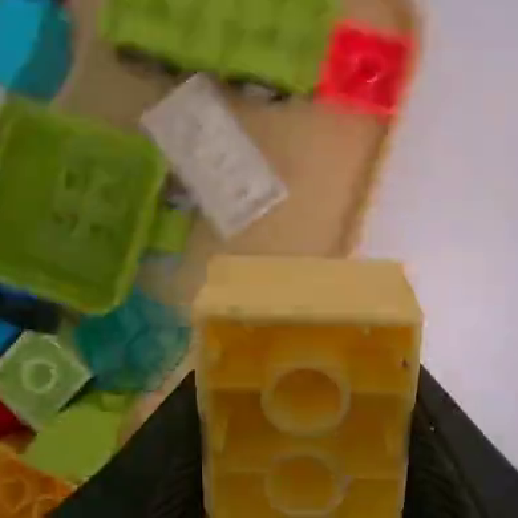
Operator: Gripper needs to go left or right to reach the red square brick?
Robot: right
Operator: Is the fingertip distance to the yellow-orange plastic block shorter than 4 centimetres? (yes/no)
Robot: yes
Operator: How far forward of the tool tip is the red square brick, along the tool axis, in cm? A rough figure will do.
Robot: 14 centimetres
